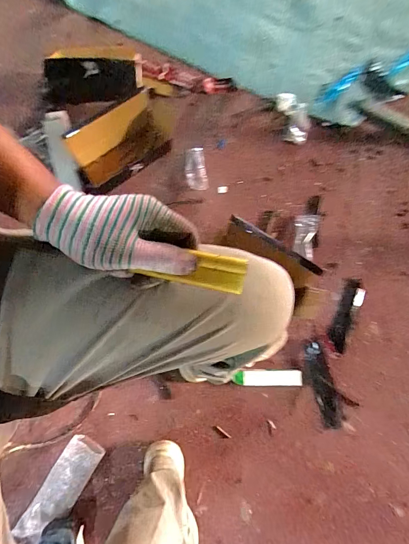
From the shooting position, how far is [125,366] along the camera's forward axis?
1.074ft

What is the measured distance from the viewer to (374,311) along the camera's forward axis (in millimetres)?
895

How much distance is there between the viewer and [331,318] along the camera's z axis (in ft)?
2.860

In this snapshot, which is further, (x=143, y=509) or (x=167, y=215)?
(x=143, y=509)

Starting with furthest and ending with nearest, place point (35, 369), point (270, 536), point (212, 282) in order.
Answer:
point (270, 536), point (35, 369), point (212, 282)

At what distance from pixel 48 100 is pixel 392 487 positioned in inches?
57.84

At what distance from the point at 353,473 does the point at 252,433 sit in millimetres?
272

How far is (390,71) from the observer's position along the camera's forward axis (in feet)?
3.487

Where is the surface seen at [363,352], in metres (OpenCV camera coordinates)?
(0.425, 0.215, 0.867)

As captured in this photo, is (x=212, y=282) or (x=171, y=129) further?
(x=171, y=129)

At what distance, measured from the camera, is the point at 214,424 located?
0.828 metres

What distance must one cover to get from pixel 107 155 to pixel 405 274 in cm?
96.5

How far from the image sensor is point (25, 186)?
0.266 metres

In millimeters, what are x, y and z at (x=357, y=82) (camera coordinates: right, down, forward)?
(492, -612, 1040)

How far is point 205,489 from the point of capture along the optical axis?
795mm

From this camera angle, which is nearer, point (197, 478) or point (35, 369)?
point (35, 369)

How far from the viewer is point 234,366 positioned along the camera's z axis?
412 mm

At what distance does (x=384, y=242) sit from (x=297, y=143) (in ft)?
1.312

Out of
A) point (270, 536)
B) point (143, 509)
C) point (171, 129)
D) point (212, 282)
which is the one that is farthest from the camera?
point (171, 129)

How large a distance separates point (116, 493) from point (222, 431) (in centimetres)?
29.6

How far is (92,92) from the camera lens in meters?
1.007

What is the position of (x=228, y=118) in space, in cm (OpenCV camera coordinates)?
(7.4, -48.3, 101.4)

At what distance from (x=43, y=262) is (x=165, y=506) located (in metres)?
0.551
